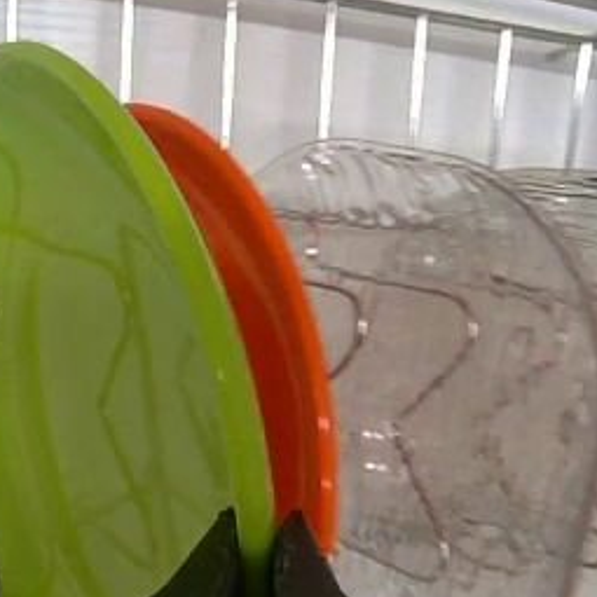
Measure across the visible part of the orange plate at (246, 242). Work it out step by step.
Actual size: about 8.3 cm
Edges: (189, 121), (336, 521)
Size in the image = sqrt((336 - 189)^2 + (521 - 121)^2) = 426 px
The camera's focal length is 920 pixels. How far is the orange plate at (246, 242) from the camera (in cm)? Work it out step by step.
Depth = focal length * actual size / size in the image = 920 * 8.3 / 426 = 17.9 cm
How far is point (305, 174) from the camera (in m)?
0.26
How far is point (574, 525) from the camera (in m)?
0.20
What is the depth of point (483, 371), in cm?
23.0
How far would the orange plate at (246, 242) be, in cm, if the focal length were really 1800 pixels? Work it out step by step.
Depth = focal length * actual size / size in the image = 1800 * 8.3 / 426 = 35.1 cm
